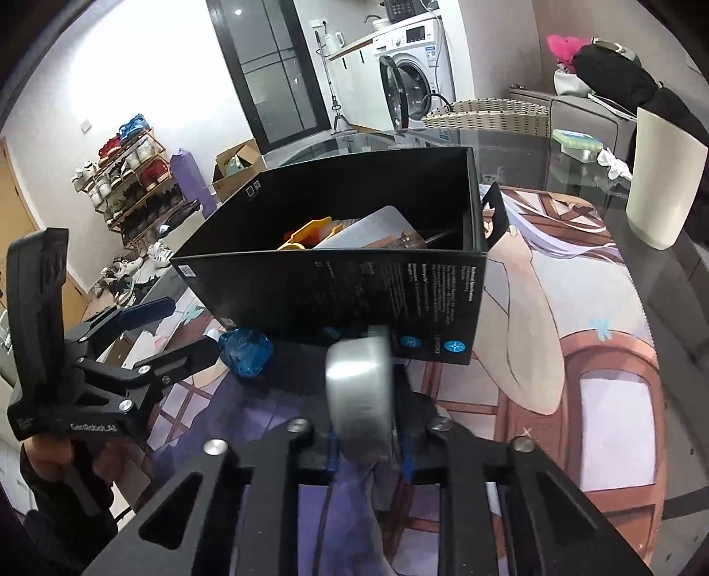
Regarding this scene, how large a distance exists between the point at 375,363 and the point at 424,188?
14.5cm

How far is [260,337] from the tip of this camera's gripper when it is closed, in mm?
79

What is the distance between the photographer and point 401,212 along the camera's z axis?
0.659 feet

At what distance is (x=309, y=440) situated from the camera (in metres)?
0.075

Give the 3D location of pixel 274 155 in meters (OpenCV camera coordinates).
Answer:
(-0.921, -1.510, 2.298)

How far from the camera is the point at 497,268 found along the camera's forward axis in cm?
17.5

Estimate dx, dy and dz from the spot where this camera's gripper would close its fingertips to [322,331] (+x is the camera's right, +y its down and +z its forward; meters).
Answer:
(-0.025, -0.023, 0.017)

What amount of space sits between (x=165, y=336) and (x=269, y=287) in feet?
0.562

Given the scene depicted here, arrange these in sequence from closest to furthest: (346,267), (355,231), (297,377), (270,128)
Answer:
(346,267) < (297,377) < (355,231) < (270,128)

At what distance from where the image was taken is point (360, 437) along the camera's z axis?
0.085 meters

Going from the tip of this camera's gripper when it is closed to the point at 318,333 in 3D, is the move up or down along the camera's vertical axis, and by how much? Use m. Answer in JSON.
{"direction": "up", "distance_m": 0.022}

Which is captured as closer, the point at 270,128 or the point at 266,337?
the point at 266,337

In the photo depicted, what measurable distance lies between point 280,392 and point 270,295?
5.8cm

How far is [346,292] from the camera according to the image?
0.371 ft

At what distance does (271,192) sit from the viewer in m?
0.214

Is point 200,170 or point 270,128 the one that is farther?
point 270,128

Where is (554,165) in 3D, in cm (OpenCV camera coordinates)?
(26.7, -20.3, 28.0)

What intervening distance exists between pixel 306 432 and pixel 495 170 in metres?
0.342

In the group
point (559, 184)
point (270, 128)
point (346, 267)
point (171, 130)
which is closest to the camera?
point (346, 267)

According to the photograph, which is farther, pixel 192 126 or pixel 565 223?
pixel 192 126

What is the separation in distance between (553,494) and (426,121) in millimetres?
1028

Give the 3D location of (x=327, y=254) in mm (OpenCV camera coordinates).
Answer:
(-15, -19, 98)

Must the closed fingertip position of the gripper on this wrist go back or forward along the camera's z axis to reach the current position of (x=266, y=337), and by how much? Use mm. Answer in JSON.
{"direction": "forward", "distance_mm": 36}

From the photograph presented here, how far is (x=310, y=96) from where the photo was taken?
204.4 centimetres

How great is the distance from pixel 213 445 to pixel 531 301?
17.9cm

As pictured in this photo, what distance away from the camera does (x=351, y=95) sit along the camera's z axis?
6.394ft

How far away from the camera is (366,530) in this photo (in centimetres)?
9.1
